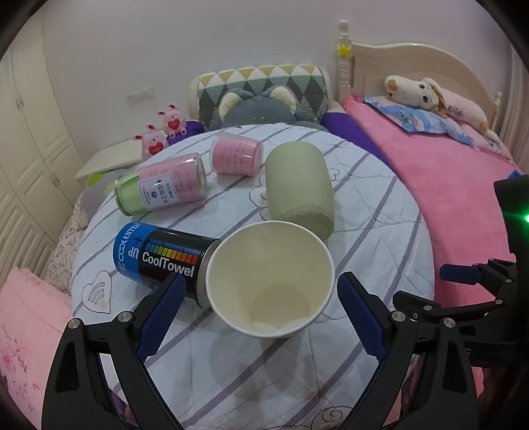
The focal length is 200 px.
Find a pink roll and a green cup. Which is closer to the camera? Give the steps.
Pink roll: at (236, 155), depth: about 28.0 cm
Green cup: at (297, 185), depth: about 19.0 cm
Depths: 19.0 < 28.0
Closer: green cup
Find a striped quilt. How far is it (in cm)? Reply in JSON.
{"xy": [380, 238], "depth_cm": 20.6}
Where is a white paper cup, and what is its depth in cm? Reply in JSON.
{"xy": [269, 279], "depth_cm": 15.0}
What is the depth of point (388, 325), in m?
0.062
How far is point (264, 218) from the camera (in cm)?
25.0
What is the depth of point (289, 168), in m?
0.203
